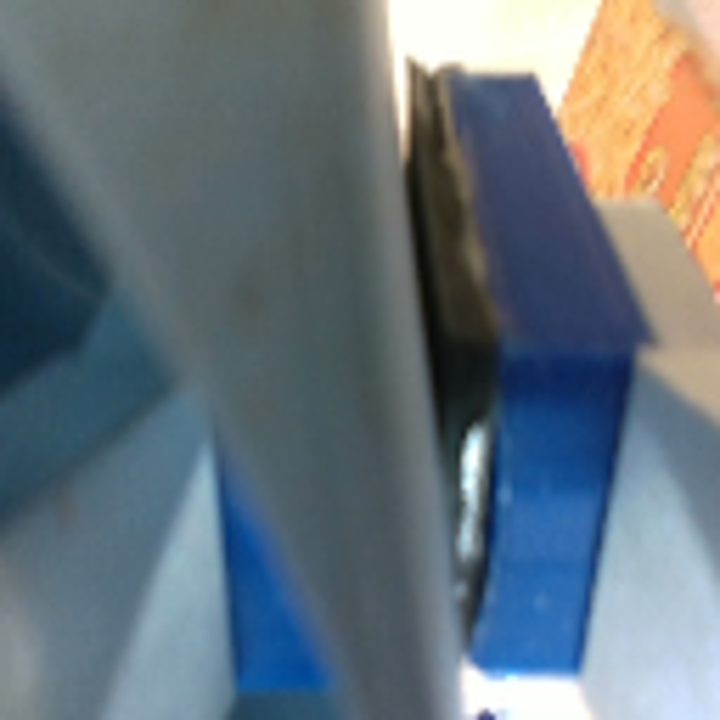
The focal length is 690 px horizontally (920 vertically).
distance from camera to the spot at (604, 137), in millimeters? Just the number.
378
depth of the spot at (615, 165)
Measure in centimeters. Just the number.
38.0
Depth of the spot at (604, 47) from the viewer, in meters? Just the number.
0.364
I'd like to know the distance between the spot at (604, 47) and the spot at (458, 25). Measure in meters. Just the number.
0.078
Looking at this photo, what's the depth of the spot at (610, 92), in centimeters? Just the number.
37.0
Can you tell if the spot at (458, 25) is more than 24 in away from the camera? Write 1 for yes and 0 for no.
0
